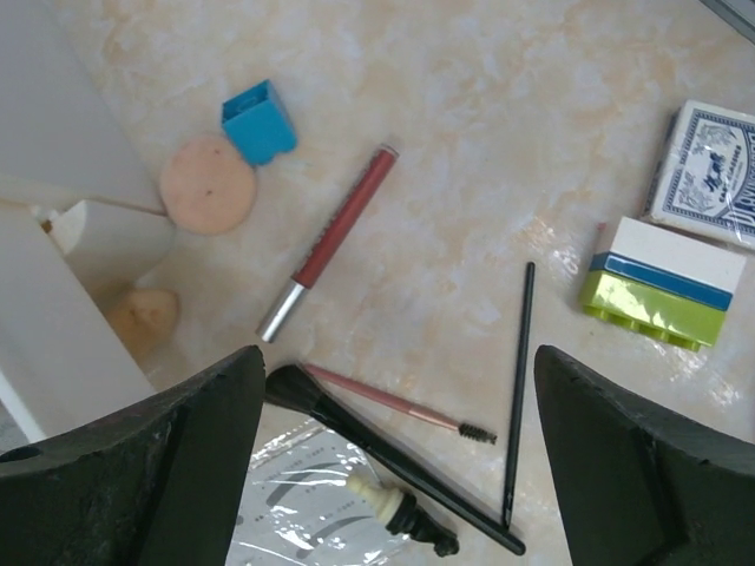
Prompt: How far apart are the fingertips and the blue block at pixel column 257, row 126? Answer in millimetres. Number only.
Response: 190

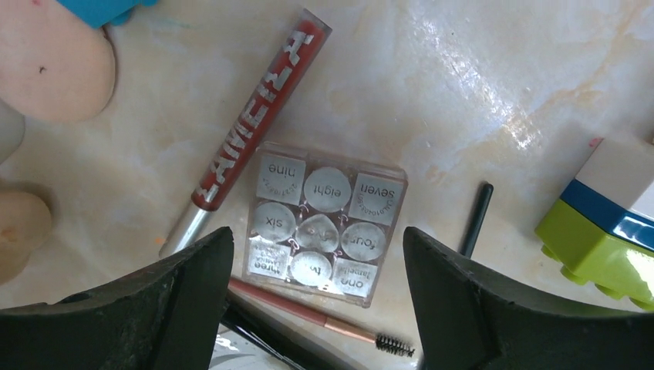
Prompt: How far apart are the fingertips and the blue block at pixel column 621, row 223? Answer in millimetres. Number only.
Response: 112

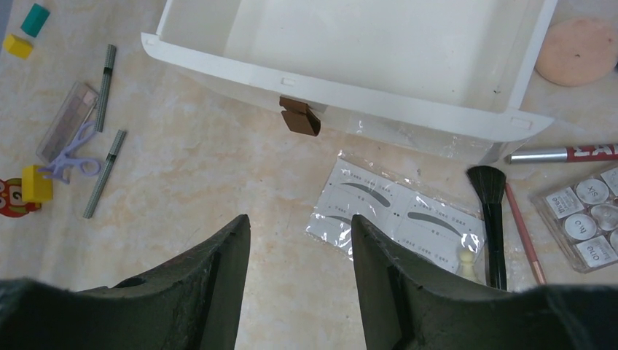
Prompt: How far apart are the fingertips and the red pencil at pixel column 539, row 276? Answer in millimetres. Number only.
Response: 224

